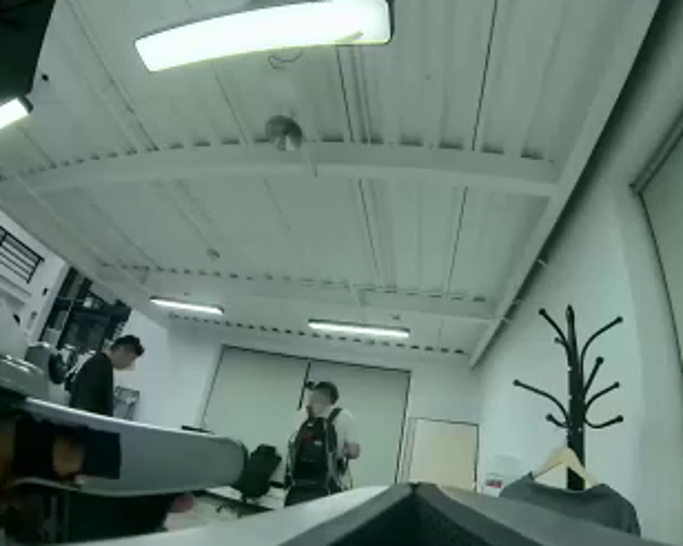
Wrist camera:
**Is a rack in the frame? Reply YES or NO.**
YES

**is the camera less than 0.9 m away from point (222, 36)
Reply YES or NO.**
NO

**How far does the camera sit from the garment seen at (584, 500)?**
0.6 m

